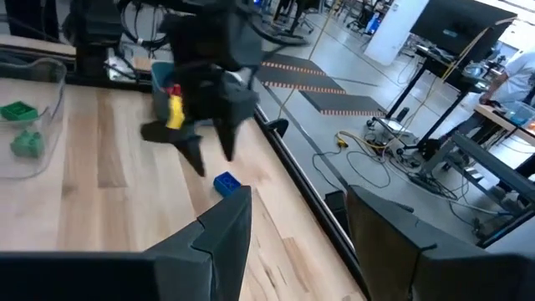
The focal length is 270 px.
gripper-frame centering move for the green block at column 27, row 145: Left by 34 centimetres / down by 6 centimetres
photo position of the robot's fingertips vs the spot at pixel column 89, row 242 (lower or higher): Higher
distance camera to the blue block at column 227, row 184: 48 centimetres
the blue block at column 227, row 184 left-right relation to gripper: Left
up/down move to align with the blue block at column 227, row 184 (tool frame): Down by 17 centimetres
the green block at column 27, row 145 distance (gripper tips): 43 centimetres
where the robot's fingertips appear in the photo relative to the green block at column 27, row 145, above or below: Below
